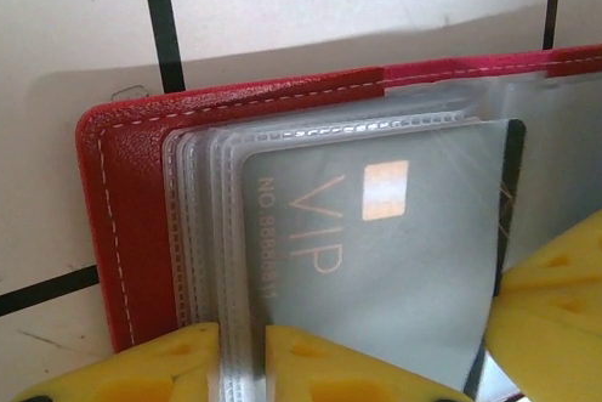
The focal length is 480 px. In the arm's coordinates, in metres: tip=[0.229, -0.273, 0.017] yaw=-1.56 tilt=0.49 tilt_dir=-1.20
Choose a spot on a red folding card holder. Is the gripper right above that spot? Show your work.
Red folding card holder: pixel (119, 136)
Spot straight below the gripper: (241, 347)
Offset right in the picture ≈ -0.020 m
Offset up in the picture ≈ 0.043 m
Picture right, in the arm's axes = (cos(yaw), sin(yaw)) = (cos(-1.56), sin(-1.56)) = (0.011, -1.000)
Picture up, in the arm's axes = (-sin(yaw), cos(yaw)) = (1.000, 0.011)
Move = offset right × picture right + offset up × picture up = -0.020 × (0.011, -1.000) + 0.043 × (1.000, 0.011) = (0.043, 0.020) m
Goal = tip + move = (0.229, -0.273) + (0.043, 0.020) = (0.272, -0.253) m
Length of the move = √(0.043² + 0.020²) = 0.047 m
Lined up (within 0.02 m)? 0.047 ≥ 0.02, so no
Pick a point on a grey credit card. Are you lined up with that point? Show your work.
Grey credit card: pixel (375, 239)
Spot straight below the gripper: (241, 347)
Offset right in the picture ≈ 0.025 m
Offset up in the picture ≈ 0.021 m
Picture right, in the arm's axes = (cos(yaw), sin(yaw)) = (cos(-1.56), sin(-1.56)) = (0.011, -1.000)
Picture up, in the arm's axes = (-sin(yaw), cos(yaw)) = (1.000, 0.011)
Move = offset right × picture right + offset up × picture up = 0.025 × (0.011, -1.000) + 0.021 × (1.000, 0.011) = (0.021, -0.025) m
Goal = tip + move = (0.229, -0.273) + (0.021, -0.025) = (0.250, -0.298) m
Length of the move = √(0.021² + (-0.025)²) = 0.033 m
Lined up (within 0.02 m)? 0.033 ≥ 0.02, so no
